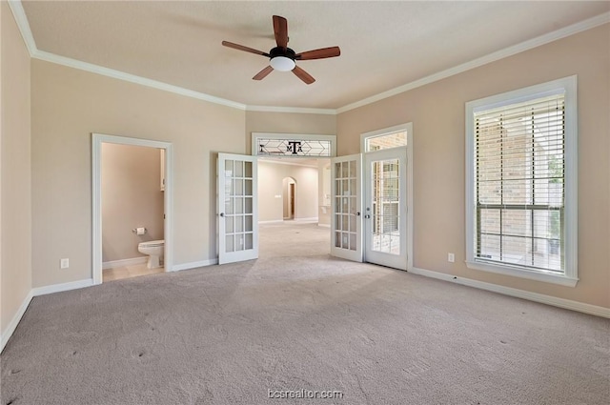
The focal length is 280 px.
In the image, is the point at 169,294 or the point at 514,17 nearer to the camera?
the point at 514,17

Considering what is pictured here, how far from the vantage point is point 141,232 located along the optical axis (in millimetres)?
5230

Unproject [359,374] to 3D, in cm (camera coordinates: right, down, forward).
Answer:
(37, 117, 191)

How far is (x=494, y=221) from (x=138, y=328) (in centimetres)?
418

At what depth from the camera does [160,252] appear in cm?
488

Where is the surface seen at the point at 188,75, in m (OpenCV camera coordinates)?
(-1.71, -1.86, 4.09)

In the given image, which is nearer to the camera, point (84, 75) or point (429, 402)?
point (429, 402)

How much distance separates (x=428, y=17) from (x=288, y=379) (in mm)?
3413

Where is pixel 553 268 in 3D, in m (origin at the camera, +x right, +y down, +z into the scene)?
(2.76, 0.73, 3.10)

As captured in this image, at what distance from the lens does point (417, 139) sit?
4.34 meters

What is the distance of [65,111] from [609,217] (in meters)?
6.28

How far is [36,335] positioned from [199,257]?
2.53 metres

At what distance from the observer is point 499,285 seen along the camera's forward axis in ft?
11.5

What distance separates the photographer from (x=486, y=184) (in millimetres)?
3635

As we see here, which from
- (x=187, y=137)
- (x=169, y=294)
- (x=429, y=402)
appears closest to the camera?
(x=429, y=402)

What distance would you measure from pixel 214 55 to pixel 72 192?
2.56 meters

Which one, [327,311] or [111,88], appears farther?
[111,88]

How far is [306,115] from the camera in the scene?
5.66 metres

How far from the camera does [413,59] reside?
363 centimetres

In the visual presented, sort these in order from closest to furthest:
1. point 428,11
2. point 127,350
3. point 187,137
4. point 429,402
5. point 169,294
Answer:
point 429,402, point 127,350, point 428,11, point 169,294, point 187,137

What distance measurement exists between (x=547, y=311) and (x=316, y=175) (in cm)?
1246

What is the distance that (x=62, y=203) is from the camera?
3562mm

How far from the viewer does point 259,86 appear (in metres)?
4.45
